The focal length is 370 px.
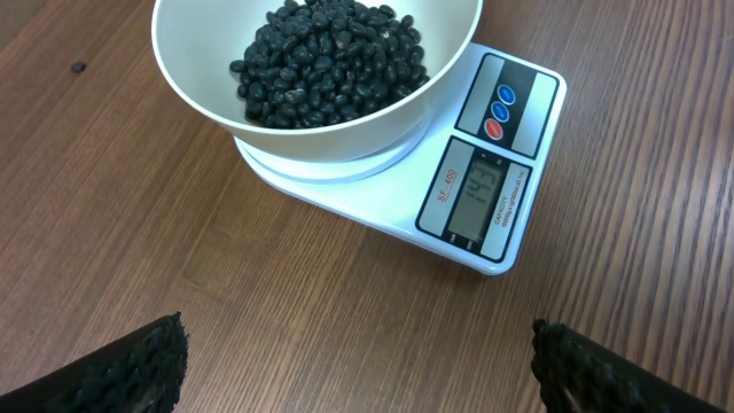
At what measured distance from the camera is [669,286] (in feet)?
0.73

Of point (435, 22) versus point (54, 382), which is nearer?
point (54, 382)

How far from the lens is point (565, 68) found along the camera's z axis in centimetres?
27.9

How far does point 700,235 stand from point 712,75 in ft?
0.42

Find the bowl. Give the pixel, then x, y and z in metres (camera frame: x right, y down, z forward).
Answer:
(196, 79), at (-0.094, -0.070, 0.203)

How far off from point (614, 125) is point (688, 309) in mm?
126

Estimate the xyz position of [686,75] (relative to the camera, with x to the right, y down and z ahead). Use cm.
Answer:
(23.3, -9.7, 26.9)

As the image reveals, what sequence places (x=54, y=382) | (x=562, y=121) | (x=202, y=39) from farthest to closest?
1. (x=562, y=121)
2. (x=202, y=39)
3. (x=54, y=382)

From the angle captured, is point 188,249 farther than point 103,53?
No

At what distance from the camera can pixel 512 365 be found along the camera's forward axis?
0.21 meters

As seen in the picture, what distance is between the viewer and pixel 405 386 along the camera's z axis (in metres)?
0.21

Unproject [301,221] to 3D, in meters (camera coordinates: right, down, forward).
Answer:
(-0.046, 0.010, 0.255)

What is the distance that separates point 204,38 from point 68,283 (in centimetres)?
19.2

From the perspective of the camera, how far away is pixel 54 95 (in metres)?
0.31

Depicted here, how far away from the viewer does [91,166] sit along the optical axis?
28.6cm

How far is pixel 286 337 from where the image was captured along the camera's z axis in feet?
0.75

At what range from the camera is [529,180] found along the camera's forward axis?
23.4cm

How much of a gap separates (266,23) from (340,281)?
0.18 meters

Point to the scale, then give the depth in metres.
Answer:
(493, 172), 0.235 metres
